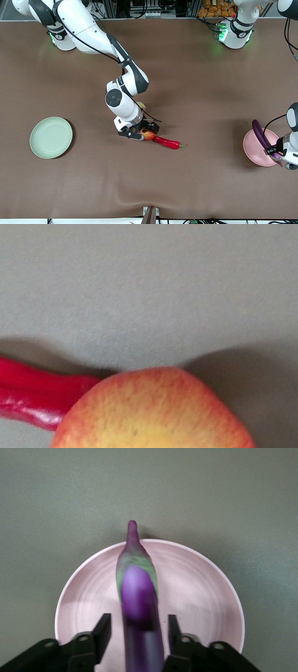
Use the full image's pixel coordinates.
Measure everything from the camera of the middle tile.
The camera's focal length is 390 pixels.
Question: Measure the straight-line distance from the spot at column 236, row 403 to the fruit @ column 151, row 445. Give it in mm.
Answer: 65 millimetres

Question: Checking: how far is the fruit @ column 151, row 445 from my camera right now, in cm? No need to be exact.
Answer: 11 centimetres

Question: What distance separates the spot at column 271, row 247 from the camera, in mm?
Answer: 156 millimetres

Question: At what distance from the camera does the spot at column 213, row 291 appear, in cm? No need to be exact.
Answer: 17 centimetres

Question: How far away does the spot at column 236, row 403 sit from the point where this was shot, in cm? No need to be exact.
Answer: 17 centimetres

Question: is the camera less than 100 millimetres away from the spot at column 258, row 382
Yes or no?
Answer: no

